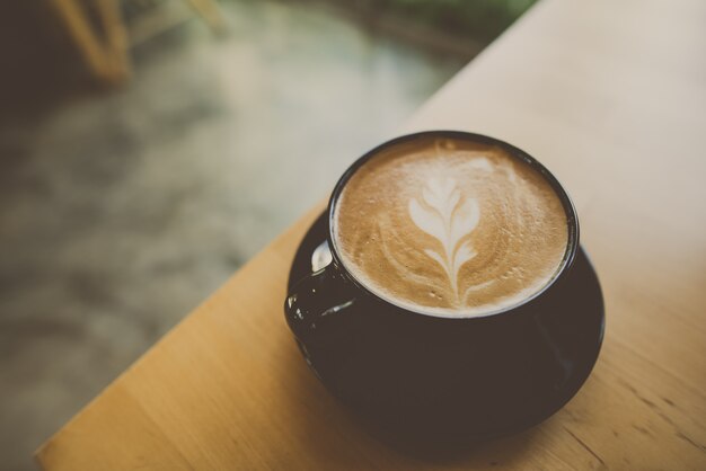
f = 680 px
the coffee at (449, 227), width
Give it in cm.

Just about 9.7 cm.

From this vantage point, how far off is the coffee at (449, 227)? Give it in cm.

Looks like 28.4 cm.

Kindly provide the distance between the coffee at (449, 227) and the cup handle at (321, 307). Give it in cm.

Around 6.5 cm, point to point.

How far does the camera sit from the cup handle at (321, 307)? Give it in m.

0.261 m.

